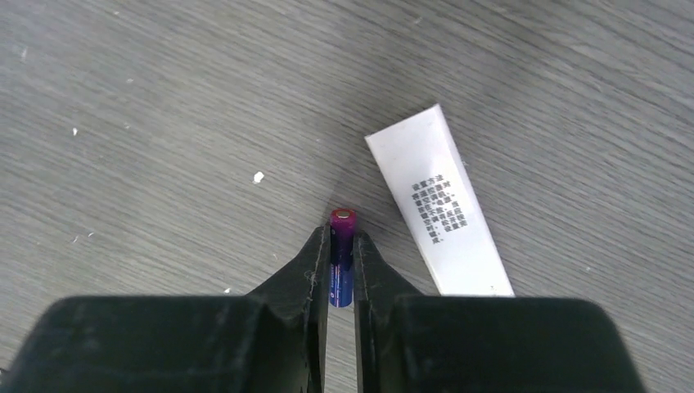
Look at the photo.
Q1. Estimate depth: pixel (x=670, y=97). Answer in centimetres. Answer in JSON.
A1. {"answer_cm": 11.9}

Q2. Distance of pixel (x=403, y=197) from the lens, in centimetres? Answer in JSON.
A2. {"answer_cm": 13.9}

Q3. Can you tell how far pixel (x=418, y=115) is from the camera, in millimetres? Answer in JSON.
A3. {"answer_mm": 126}

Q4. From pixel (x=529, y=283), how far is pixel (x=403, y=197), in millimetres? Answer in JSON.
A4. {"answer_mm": 68}

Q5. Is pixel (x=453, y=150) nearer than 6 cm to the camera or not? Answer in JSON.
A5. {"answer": false}

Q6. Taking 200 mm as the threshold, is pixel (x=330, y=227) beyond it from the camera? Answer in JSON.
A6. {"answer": false}

